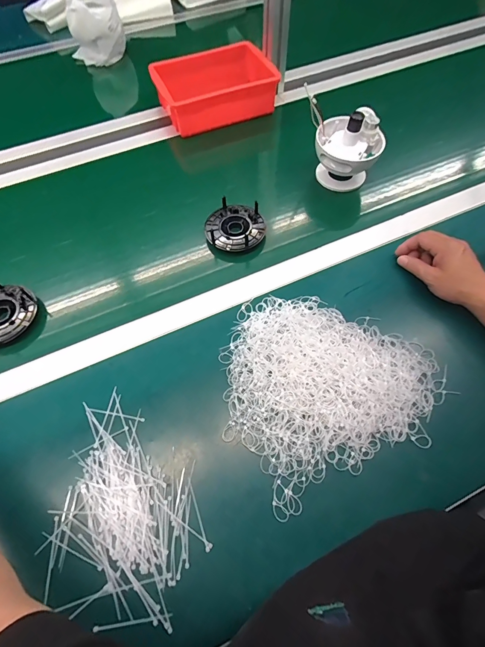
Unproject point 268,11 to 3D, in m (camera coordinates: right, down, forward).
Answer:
(0.049, -0.591, 0.610)

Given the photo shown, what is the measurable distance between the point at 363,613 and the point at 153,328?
391 mm

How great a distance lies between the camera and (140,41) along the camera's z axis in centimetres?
100.4

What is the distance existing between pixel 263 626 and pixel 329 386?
249 millimetres

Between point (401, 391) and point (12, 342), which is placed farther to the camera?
point (12, 342)

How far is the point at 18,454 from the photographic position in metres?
0.410

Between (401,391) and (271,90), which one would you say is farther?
(271,90)

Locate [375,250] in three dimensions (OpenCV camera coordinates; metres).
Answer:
(0.226, -0.124, 0.545)

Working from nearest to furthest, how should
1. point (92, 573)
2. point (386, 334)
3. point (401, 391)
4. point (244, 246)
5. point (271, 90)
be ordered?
point (92, 573), point (401, 391), point (386, 334), point (244, 246), point (271, 90)

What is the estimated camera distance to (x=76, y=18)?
2.381ft

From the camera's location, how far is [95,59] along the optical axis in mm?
817

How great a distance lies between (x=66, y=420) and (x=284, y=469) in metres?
0.289

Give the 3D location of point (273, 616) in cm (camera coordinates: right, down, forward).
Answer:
(2.1, 20.1, 22.1)

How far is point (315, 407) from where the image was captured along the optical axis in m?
0.400

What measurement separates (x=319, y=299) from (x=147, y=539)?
1.243 feet

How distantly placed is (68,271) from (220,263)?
253mm

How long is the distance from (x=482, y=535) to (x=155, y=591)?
13.42 inches

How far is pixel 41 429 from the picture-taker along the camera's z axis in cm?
42.3

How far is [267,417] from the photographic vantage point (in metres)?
0.406

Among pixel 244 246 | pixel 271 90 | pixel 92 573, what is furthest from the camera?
pixel 271 90

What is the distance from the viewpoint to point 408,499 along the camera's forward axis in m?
0.369

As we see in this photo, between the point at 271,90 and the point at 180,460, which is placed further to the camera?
the point at 271,90

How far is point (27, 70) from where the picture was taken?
0.850 metres
